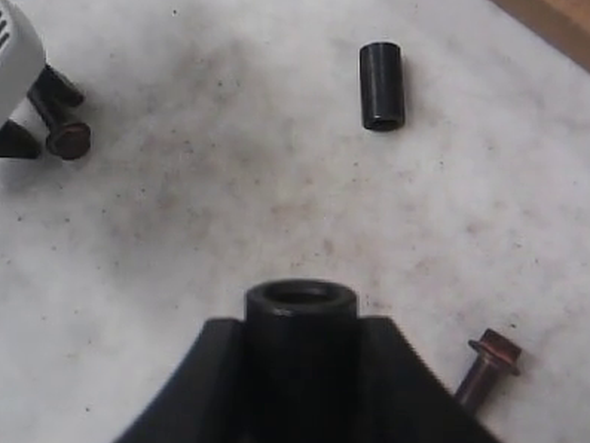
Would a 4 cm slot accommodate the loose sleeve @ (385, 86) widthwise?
Yes
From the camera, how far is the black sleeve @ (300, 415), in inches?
About 4.2 in from the camera.
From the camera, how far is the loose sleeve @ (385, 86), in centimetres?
Depth: 29.5 cm.
